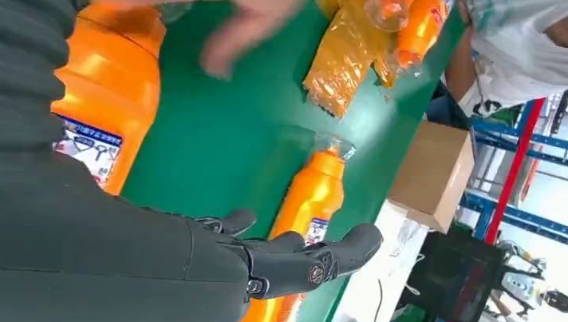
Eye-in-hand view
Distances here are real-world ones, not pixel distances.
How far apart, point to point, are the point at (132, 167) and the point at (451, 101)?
0.709 meters
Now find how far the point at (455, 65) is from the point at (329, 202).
0.580 meters
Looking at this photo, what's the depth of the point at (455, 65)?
0.815 meters
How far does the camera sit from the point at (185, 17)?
0.299 meters
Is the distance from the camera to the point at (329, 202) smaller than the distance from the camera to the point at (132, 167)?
no
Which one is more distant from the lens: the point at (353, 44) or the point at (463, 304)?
the point at (463, 304)
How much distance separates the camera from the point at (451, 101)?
0.771 meters
